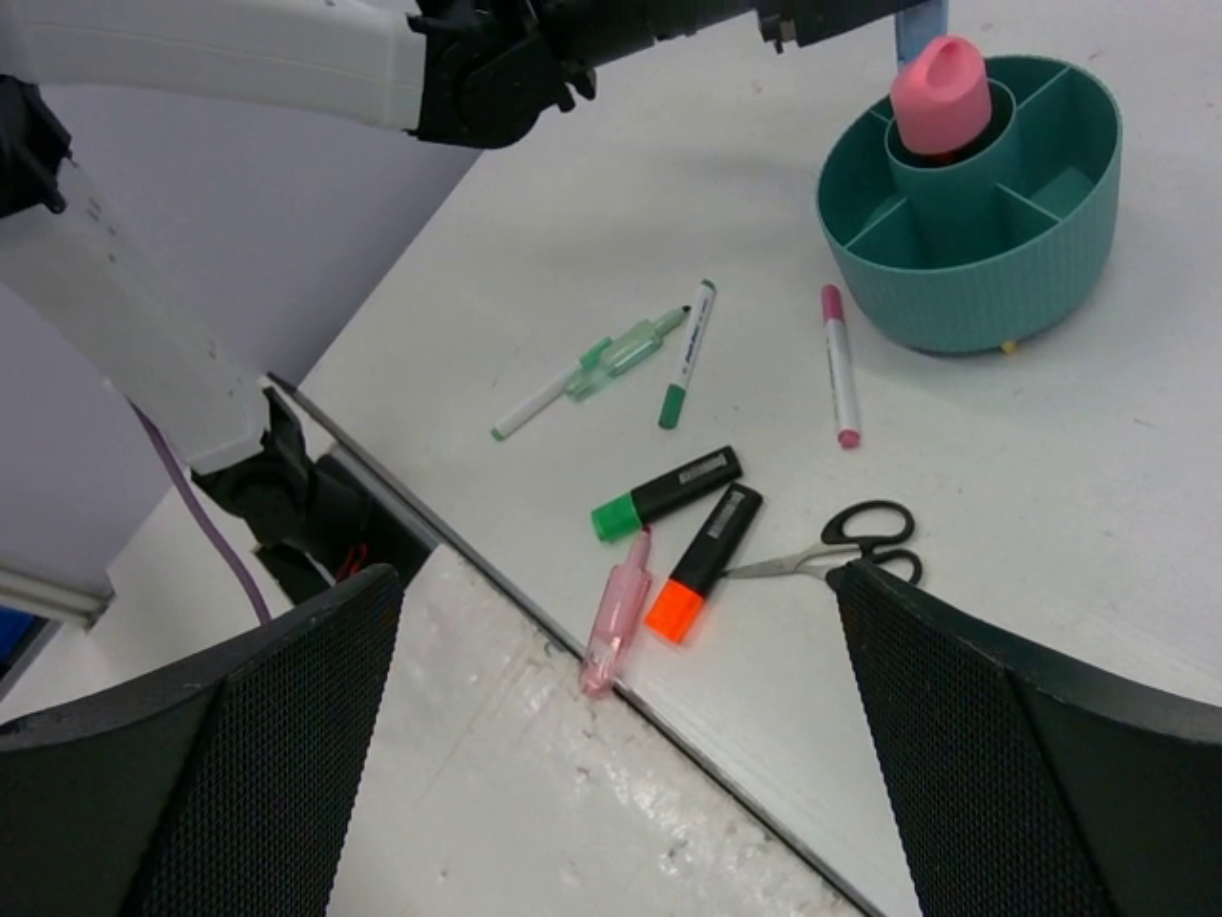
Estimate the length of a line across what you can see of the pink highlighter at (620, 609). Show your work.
Actual size ≈ 11.2 cm
Edge pixels: (592, 696), (648, 527)
Size in the image = sqrt((648 - 592)^2 + (696 - 527)^2) = 178 px
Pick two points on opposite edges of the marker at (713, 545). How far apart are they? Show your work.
Actual size ≈ 10.4 cm
Edge pixels: (660, 635), (748, 487)
Size in the image = sqrt((748 - 660)^2 + (635 - 487)^2) = 172 px
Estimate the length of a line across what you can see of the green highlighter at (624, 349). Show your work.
Actual size ≈ 11.2 cm
Edge pixels: (565, 392), (685, 306)
Size in the image = sqrt((685 - 565)^2 + (392 - 306)^2) = 148 px
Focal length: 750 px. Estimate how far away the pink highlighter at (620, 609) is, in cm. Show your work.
Depth = focal length * actual size / size in the image = 750 * 11.2 / 178 = 47.2 cm
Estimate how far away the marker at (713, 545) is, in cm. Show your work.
Depth = focal length * actual size / size in the image = 750 * 10.4 / 172 = 45.3 cm
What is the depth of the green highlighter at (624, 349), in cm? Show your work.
Depth = focal length * actual size / size in the image = 750 * 11.2 / 148 = 56.8 cm
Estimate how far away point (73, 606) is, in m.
0.759
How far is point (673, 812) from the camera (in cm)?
39.9
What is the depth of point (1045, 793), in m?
0.077
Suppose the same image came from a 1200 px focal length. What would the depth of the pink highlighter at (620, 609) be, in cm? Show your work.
Depth = focal length * actual size / size in the image = 1200 * 11.2 / 178 = 75.5 cm
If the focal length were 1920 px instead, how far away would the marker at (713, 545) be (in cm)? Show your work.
Depth = focal length * actual size / size in the image = 1920 * 10.4 / 172 = 116.1 cm
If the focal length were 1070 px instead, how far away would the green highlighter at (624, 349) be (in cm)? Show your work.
Depth = focal length * actual size / size in the image = 1070 * 11.2 / 148 = 81.0 cm
